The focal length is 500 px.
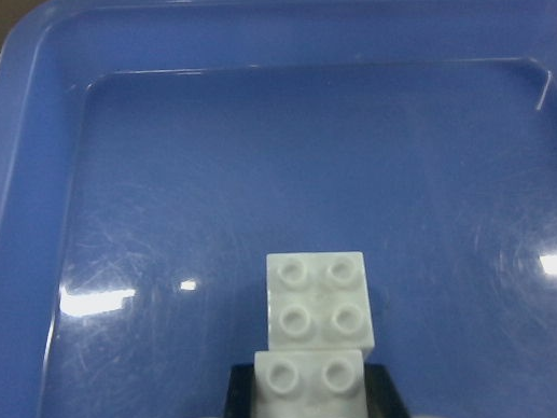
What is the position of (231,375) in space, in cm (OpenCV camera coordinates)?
(-1.4, 5.0, 14.9)

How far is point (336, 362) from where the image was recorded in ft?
0.466

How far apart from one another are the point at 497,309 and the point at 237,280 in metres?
0.093

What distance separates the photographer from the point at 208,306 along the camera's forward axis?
0.175 meters

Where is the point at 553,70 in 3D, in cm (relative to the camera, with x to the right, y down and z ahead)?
(13.0, -6.6, 23.6)

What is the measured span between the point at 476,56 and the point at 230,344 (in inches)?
7.07

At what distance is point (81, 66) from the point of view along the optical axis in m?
0.222

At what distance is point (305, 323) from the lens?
15.1cm

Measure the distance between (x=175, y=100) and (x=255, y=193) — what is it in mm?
62

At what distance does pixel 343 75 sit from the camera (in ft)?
0.774

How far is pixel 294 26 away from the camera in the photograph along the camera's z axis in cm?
22.4

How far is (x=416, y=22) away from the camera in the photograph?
0.745 feet

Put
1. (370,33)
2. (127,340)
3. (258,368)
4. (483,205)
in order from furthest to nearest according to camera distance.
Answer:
(370,33), (483,205), (127,340), (258,368)

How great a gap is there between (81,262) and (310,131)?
0.108 meters

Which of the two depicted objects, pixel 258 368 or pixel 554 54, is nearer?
pixel 258 368

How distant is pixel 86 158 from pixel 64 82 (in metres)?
0.037

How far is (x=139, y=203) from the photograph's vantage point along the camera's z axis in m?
0.197

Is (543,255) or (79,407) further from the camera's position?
(543,255)

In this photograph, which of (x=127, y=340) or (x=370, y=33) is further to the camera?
(x=370, y=33)

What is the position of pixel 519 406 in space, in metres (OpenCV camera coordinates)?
(0.078, 0.064, 0.160)

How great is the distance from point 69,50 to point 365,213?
14.4 cm

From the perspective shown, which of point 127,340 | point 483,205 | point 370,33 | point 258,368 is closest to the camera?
point 258,368

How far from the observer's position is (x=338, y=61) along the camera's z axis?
238 mm
